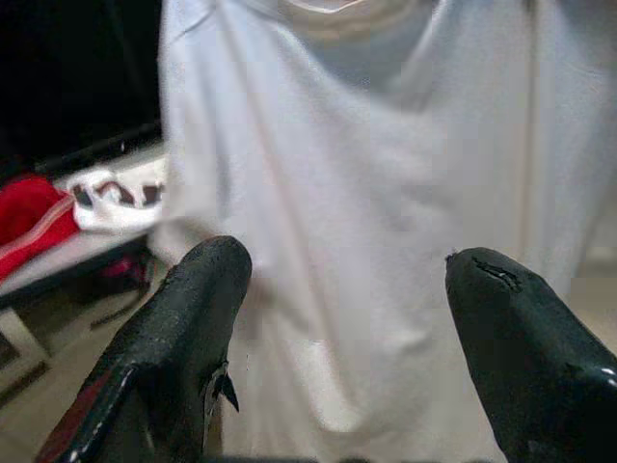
how far away is the surface at (474, 264) from the camera in this shot
Measure in inches. Round it.
=> Approx. 3 inches
For the surface at (478, 56) and the surface at (520, 310), which is farther from the camera?
=> The surface at (478, 56)
I need to know: is the surface at (289, 59) nearer the camera than the surface at (471, 300) is?
=> No
If I'm looking through this camera, how far away is the surface at (58, 245)? Measure in inches. Round it.
=> Approx. 19 inches
please estimate depth for the surface at (80, 231)
Measure in inches. Round it.
=> Approx. 20 inches
